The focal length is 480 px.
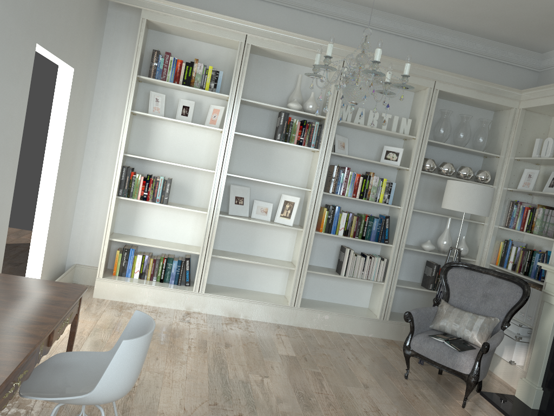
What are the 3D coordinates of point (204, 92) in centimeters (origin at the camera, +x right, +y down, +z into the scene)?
(-69, -111, 459)

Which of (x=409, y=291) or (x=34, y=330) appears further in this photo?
(x=409, y=291)

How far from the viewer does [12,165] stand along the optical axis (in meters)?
2.98

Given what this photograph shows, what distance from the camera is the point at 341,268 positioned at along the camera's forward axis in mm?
4991

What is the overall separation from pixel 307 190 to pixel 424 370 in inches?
78.7

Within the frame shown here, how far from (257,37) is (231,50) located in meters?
0.45

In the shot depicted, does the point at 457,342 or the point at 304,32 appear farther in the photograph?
the point at 304,32

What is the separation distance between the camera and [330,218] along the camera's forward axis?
490 centimetres

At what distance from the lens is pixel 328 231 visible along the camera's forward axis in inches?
193

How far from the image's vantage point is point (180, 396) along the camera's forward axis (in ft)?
9.95

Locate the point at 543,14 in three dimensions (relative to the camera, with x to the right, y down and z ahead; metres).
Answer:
(2.39, -1.73, 4.30)

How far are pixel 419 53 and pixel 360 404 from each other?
144 inches

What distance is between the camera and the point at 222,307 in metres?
4.74

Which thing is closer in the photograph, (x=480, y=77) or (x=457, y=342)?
(x=457, y=342)

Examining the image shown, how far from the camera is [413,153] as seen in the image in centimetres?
491

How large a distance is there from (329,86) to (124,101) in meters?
2.07

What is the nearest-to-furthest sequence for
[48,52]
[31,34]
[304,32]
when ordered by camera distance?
[31,34] < [48,52] < [304,32]

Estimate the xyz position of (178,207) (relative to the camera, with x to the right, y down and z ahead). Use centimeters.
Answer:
(-95, 0, 463)

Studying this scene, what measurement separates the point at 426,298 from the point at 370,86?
3.65 m

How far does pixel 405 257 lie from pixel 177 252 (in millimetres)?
2521

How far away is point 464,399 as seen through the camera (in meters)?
3.69

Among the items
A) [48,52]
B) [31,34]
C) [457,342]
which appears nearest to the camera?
[31,34]

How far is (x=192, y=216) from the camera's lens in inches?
196
